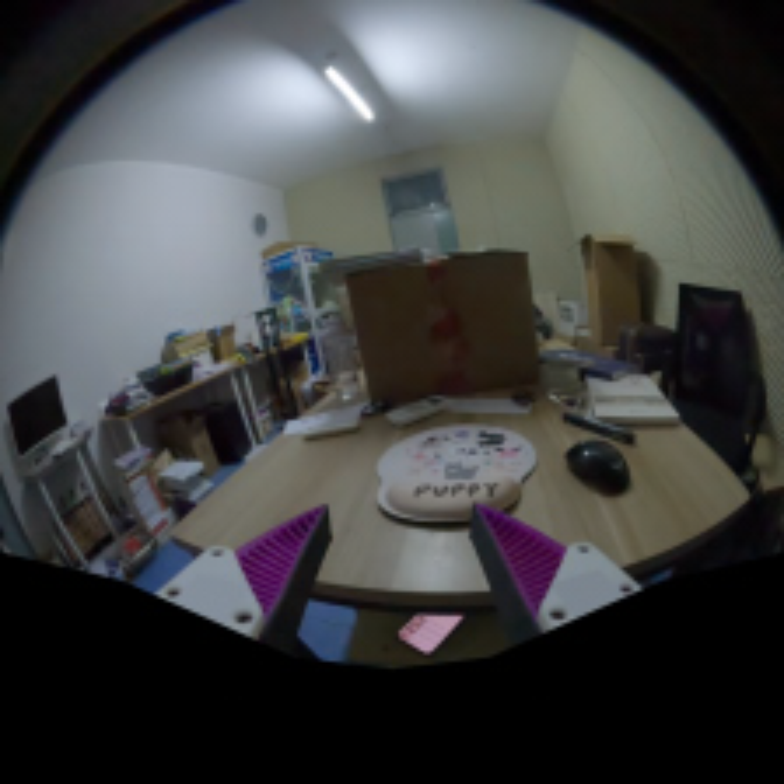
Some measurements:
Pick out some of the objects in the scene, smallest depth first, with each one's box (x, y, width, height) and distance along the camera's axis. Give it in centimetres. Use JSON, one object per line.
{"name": "black computer mouse", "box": [567, 441, 63, 53], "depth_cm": 28.4}
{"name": "pink card", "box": [399, 616, 67, 38], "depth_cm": 40.1}
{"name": "white notebook", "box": [584, 374, 95, 50], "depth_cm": 44.2}
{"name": "cardboard box", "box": [346, 252, 193, 154], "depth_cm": 65.4}
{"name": "white notebook", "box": [284, 402, 80, 36], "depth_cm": 67.7}
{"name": "clear plastic bottle", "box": [322, 318, 35, 64], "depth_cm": 79.1}
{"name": "cardboard box", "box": [581, 234, 59, 112], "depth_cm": 160.7}
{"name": "cardboard box", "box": [158, 410, 62, 66], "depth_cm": 179.4}
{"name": "cardboard box", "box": [161, 329, 49, 31], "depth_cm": 208.9}
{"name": "cardboard box", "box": [206, 326, 32, 34], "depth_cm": 233.3}

